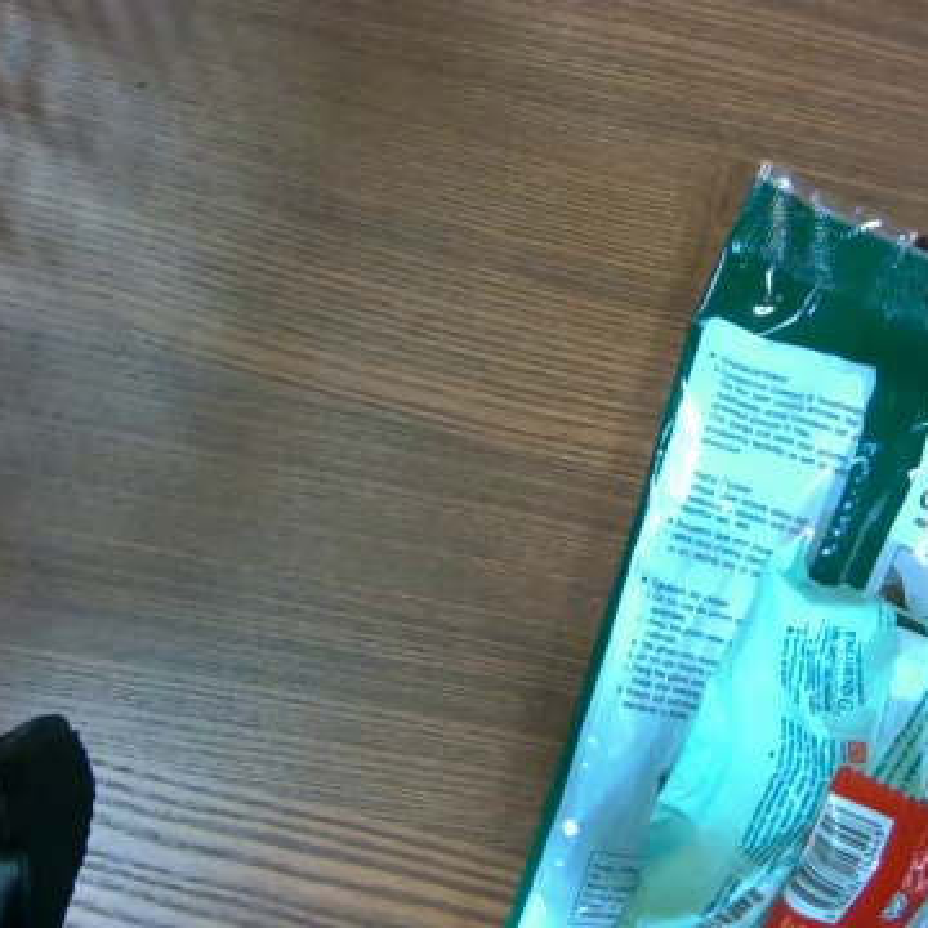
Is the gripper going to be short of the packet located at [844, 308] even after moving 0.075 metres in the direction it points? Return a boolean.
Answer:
true
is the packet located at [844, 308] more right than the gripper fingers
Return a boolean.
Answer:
true
